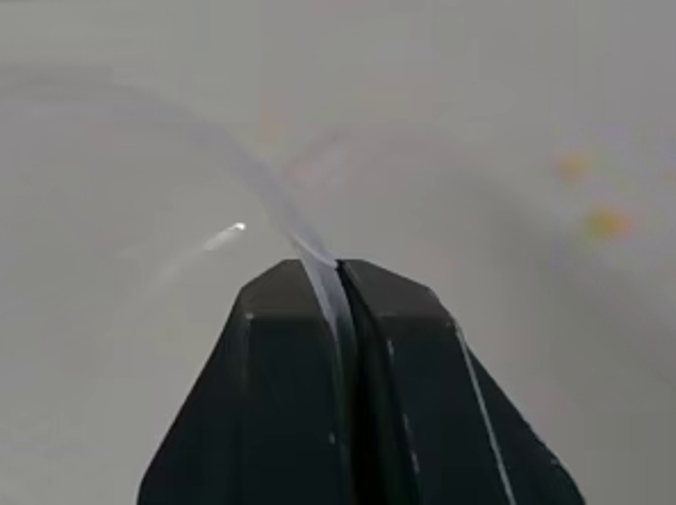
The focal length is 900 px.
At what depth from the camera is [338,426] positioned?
6.7 centimetres

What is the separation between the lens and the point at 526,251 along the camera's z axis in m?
0.204

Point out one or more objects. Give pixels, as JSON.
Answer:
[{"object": "clear funnel", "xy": [67, 255]}]

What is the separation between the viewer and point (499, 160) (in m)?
0.223

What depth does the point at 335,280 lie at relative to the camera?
8.9 centimetres

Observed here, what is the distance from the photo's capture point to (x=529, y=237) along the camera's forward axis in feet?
0.678

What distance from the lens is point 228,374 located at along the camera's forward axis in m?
0.071

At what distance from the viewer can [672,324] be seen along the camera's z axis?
19.4 centimetres
